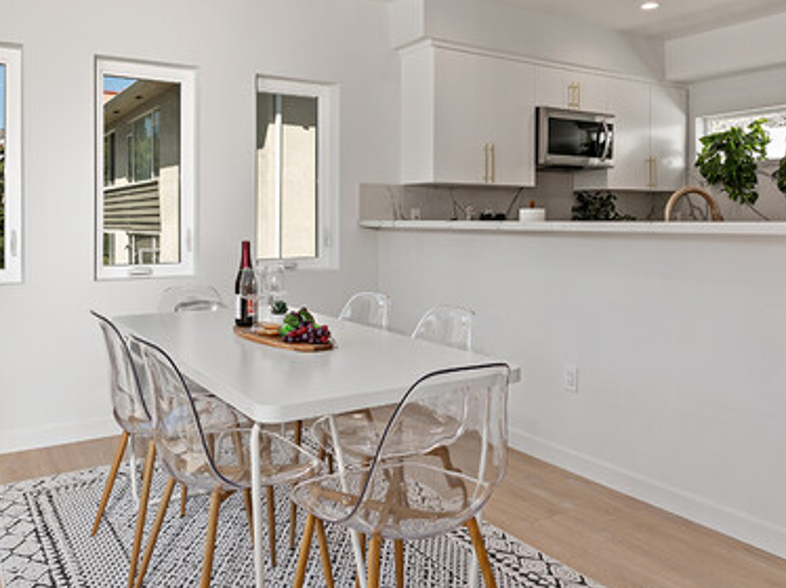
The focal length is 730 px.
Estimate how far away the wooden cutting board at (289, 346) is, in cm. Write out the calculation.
Edge pixels: (233, 331), (334, 349)
Actual size ≈ 32.1 cm
Size in the image = sqrt((334 - 233)^2 + (349 - 331)^2) = 103 px
Distance = focal length * actual size / size in the image = 730 * 32.1 / 103 = 227.5 cm
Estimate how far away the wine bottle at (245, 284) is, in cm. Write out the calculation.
Edge pixels: (245, 240), (247, 328)
Actual size ≈ 31.4 cm
Size in the image = sqrt((247 - 245)^2 + (328 - 240)^2) = 88 px
Distance = focal length * actual size / size in the image = 730 * 31.4 / 88 = 260.5 cm
